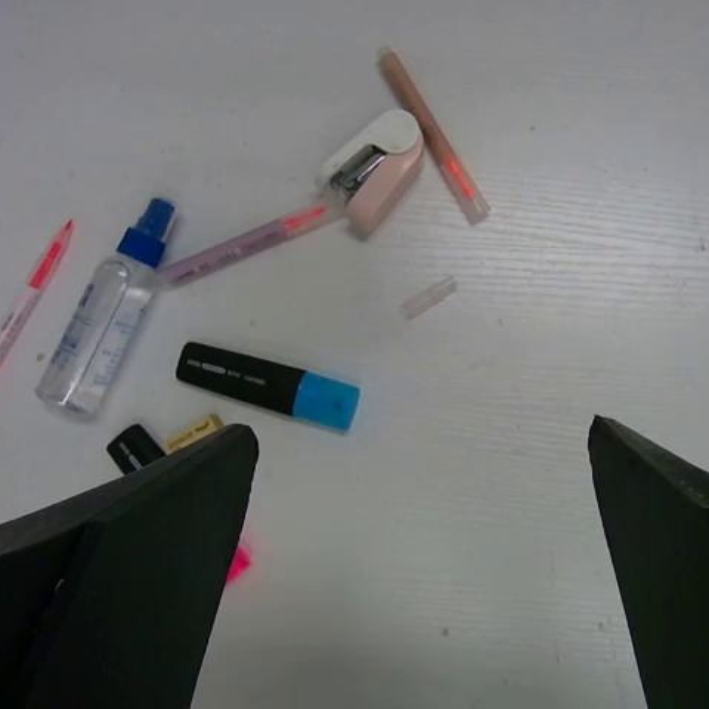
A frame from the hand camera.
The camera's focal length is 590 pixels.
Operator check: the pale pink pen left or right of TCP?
left
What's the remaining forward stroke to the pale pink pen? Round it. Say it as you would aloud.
seventeen centimetres
